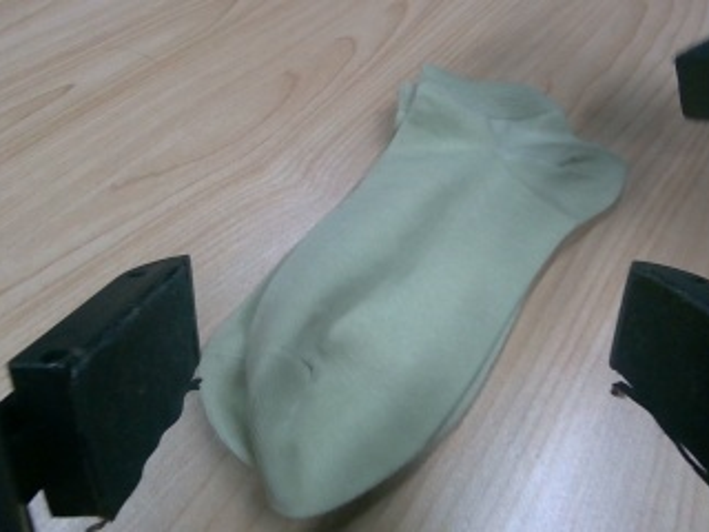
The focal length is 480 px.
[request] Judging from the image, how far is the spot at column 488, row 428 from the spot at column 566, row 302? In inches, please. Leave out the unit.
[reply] 2.3
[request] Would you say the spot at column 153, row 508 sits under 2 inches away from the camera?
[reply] Nope
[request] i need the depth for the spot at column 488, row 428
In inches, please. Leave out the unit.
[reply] 5.8
